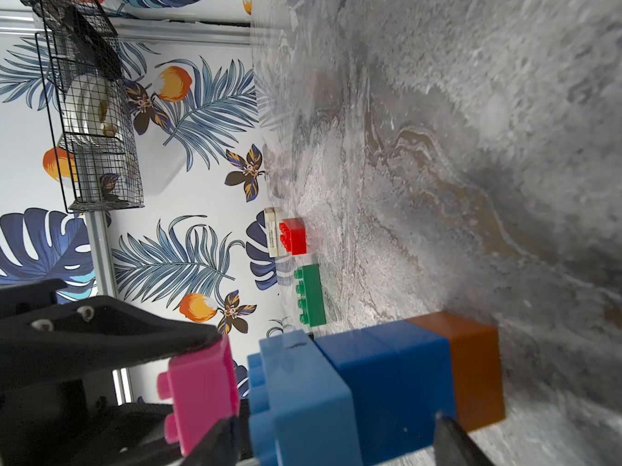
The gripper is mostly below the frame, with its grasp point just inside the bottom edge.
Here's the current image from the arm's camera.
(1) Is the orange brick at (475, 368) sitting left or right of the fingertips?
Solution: right
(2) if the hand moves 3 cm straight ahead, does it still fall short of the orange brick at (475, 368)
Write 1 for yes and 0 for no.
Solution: 0
